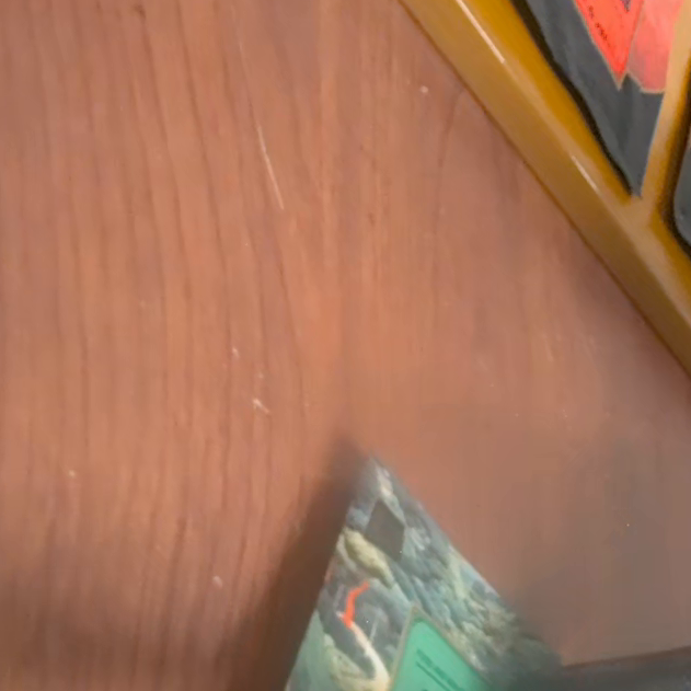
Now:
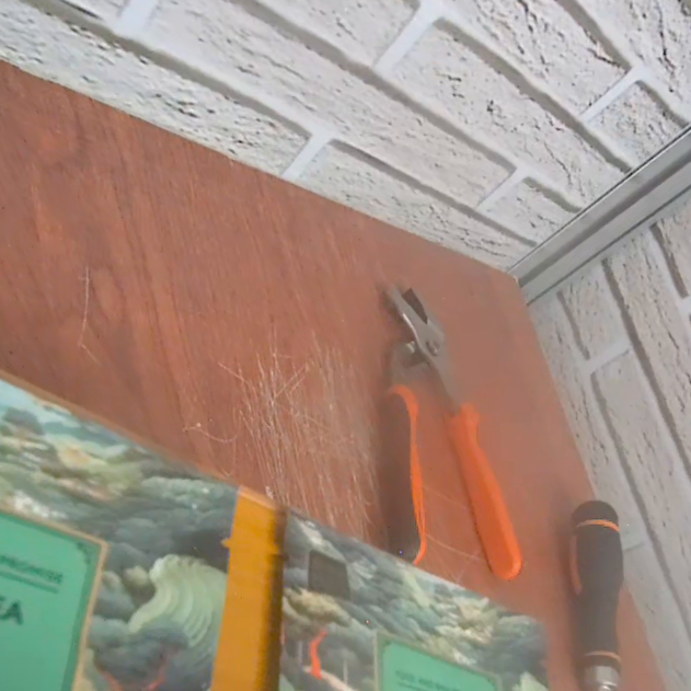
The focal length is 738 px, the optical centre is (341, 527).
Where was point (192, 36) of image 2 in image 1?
out of view
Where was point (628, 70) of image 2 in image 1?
out of view
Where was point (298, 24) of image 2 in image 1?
out of view
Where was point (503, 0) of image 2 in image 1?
out of view
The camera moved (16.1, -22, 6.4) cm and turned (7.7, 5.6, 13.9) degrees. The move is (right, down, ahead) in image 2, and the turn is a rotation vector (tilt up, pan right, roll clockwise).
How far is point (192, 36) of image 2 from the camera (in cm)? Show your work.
In image 1: out of view, so can't triangulate
Estimated depth ≈ 37.9 cm
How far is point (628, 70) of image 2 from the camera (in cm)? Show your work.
In image 1: out of view, so can't triangulate
Estimated depth ≈ 49.7 cm
